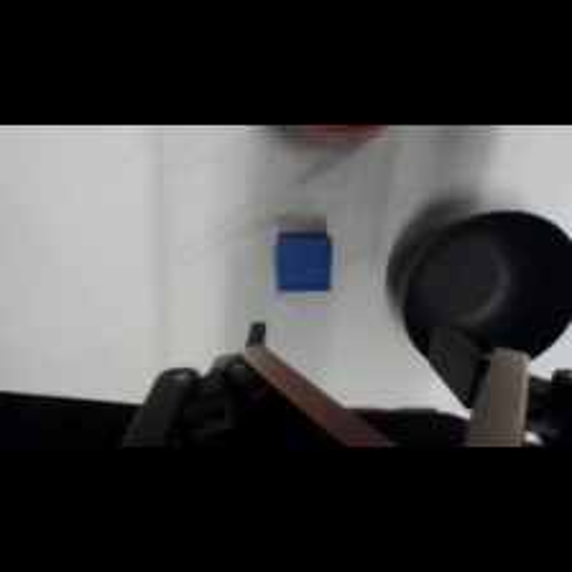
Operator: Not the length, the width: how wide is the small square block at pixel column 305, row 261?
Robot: 5.6 cm
